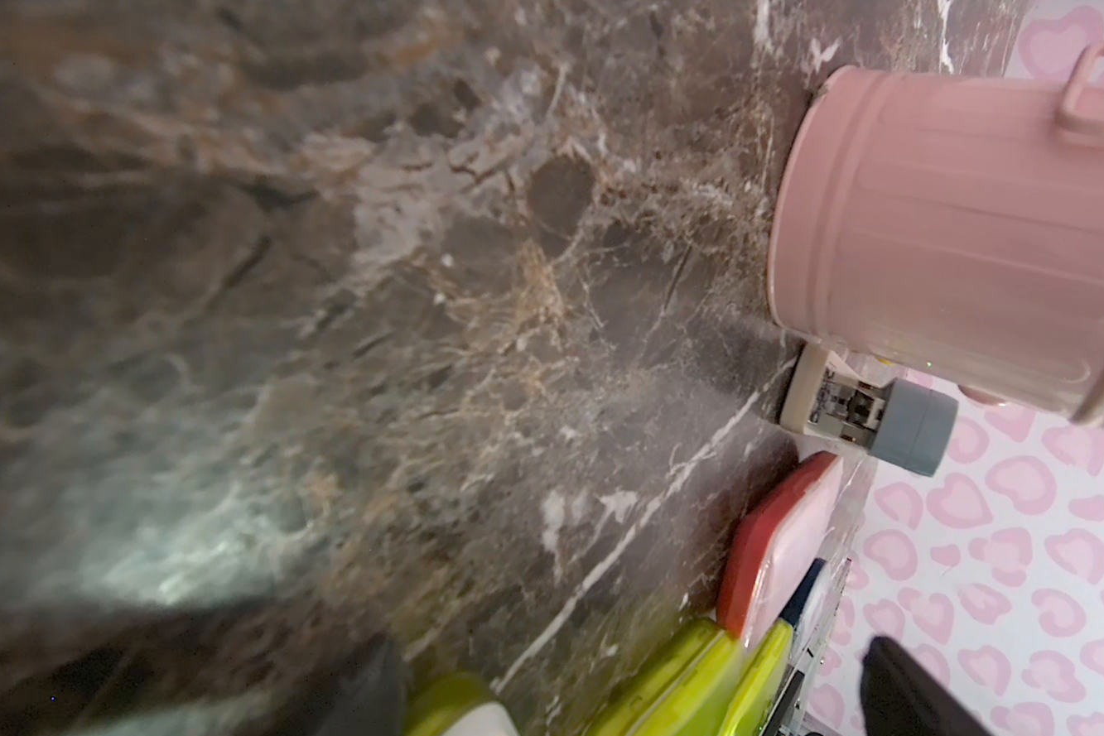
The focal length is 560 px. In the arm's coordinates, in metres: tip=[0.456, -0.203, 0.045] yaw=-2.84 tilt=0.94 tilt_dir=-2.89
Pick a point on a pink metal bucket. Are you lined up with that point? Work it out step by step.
Pink metal bucket: pixel (1048, 242)
Going straight down, the gripper lands at: (493, 563)
Error right in the image: about 0.125 m
Error up in the image: about 0.044 m
Image right, in the arm's axes = (cos(yaw), sin(yaw)) = (cos(-2.84), sin(-2.84)) = (-0.955, -0.297)
Image up, in the arm's axes = (-sin(yaw), cos(yaw)) = (0.297, -0.955)
Move = error right * image right + error up * image up = 0.125 * (-0.955, -0.297) + 0.044 * (0.297, -0.955) = (-0.106, -0.079) m
New position = tip + move = (0.456, -0.203) + (-0.106, -0.079) = (0.350, -0.282) m
Length of the move = sqrt((-0.106)^2 + (-0.079)^2) = 0.132 m
Lined up (within 0.02 m)? 0.132 >= 0.02, so no
